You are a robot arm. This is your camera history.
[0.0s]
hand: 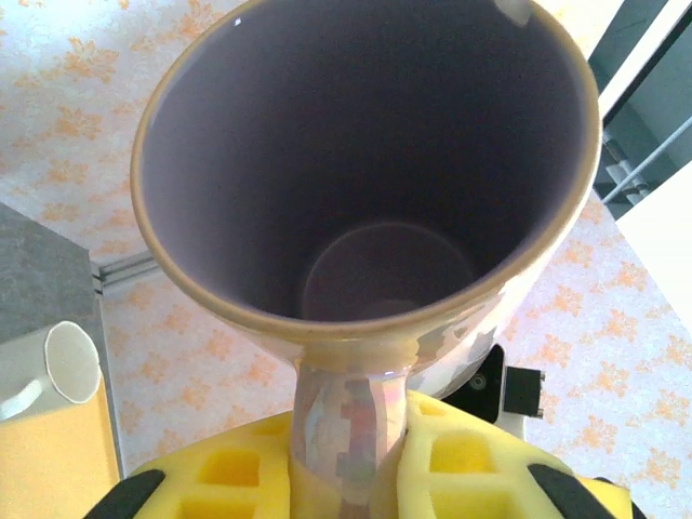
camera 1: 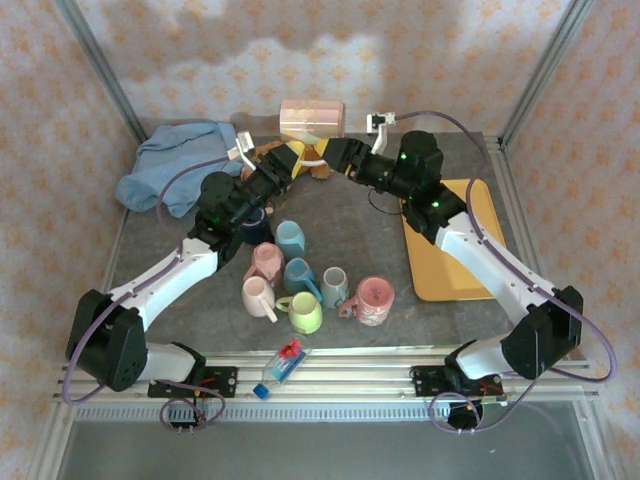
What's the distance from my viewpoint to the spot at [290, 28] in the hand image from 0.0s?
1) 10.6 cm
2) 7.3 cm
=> 1) 10.6 cm
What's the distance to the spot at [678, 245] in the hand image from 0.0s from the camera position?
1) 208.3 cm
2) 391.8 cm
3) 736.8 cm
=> 1) 208.3 cm
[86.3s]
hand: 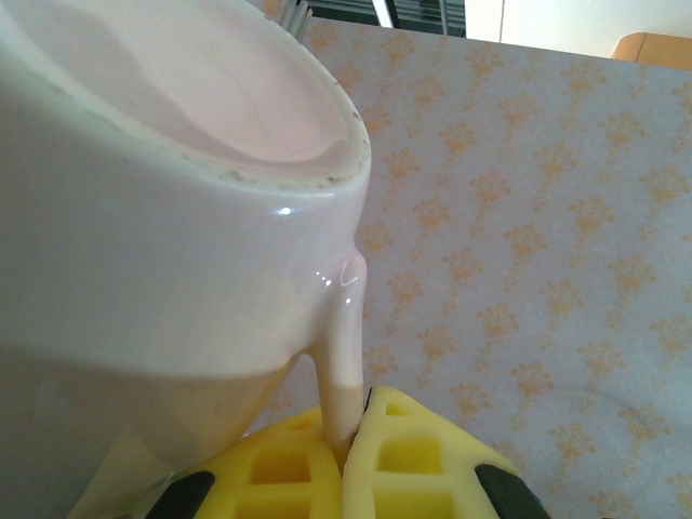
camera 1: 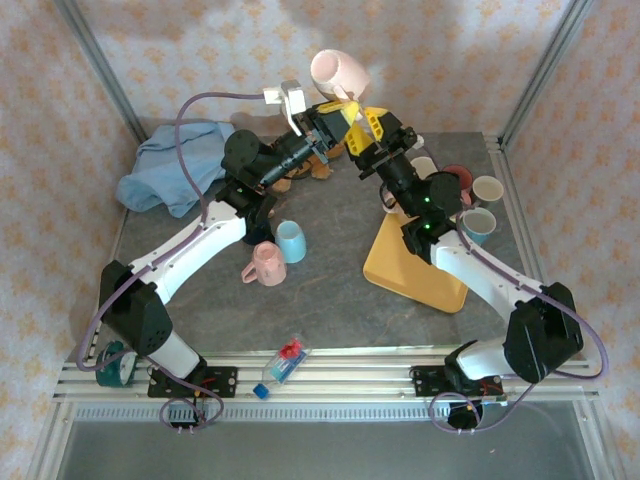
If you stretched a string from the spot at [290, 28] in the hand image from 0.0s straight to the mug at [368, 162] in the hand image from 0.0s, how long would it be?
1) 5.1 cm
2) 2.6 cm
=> 1) 5.1 cm
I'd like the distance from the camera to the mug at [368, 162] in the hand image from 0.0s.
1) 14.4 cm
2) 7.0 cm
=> 1) 14.4 cm
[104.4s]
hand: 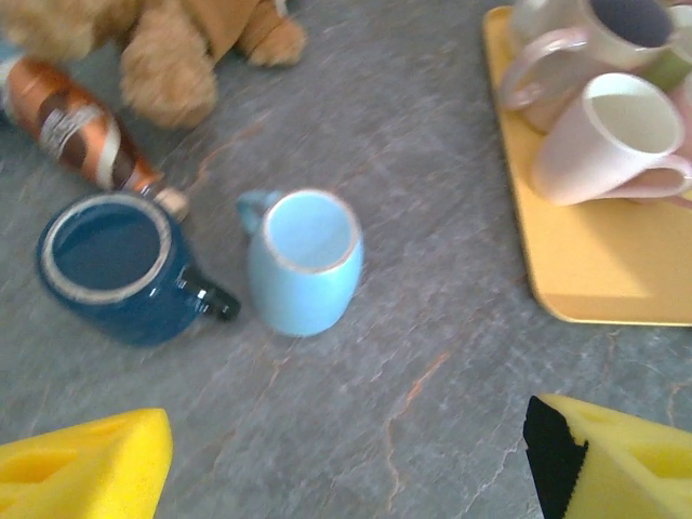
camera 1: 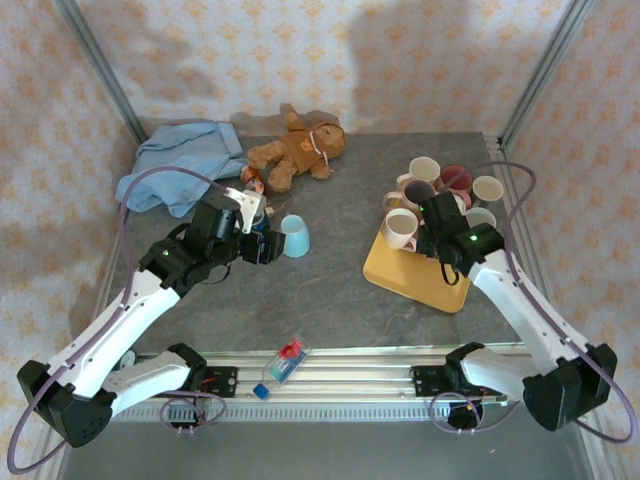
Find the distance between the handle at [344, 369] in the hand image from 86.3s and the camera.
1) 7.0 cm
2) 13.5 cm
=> 1) 7.0 cm
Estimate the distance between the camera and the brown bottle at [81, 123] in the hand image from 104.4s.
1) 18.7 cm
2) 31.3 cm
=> 2) 31.3 cm
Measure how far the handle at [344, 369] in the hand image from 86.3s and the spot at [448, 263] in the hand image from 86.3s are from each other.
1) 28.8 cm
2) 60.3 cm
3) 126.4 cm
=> 2) 60.3 cm
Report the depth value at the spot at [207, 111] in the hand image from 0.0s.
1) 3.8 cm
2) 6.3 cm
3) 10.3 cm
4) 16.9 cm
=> 3) 10.3 cm
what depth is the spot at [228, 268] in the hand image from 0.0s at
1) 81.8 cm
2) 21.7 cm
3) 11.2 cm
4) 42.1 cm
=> 3) 11.2 cm
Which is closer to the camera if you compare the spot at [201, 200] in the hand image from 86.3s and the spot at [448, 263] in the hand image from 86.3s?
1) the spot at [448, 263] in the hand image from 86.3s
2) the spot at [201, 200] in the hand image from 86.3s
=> 2) the spot at [201, 200] in the hand image from 86.3s
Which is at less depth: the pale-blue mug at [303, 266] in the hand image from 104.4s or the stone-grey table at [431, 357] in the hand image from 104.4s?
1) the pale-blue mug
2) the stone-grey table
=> 1) the pale-blue mug
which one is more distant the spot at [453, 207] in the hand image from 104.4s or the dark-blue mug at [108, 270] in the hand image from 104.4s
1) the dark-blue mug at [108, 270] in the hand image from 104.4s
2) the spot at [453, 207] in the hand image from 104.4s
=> 2) the spot at [453, 207] in the hand image from 104.4s
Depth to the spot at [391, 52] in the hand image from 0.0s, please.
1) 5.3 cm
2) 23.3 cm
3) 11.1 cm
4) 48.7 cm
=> 3) 11.1 cm
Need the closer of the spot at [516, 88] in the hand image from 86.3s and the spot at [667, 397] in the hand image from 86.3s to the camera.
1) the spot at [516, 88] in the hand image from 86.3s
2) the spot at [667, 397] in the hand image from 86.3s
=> 2) the spot at [667, 397] in the hand image from 86.3s
